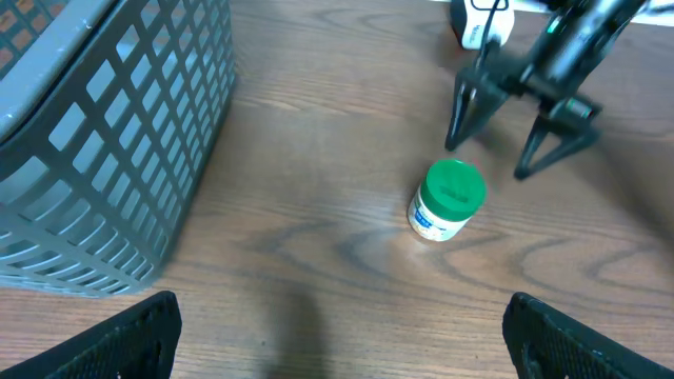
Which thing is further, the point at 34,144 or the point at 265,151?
the point at 265,151

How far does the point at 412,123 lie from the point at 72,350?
1.637ft

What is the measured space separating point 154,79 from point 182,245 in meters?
0.202

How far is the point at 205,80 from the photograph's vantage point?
0.368m

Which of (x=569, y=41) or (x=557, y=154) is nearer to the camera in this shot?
(x=569, y=41)

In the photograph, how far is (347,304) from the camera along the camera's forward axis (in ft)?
1.230

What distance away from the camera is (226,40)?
0.415m

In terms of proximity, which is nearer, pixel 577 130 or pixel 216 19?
pixel 577 130

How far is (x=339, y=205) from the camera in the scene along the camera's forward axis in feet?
1.428

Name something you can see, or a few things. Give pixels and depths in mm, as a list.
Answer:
- bottle (448,200): 345 mm

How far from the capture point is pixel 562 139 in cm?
34.6

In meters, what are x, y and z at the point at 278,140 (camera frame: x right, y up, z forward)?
(-0.086, 0.069, 0.479)

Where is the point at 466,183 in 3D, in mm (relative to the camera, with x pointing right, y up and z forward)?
(130, 6, 354)

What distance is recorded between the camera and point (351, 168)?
465 mm

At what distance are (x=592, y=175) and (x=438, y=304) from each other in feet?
1.060

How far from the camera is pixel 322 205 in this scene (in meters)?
0.433

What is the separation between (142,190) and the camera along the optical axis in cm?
27.3

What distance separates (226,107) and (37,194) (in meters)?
0.329
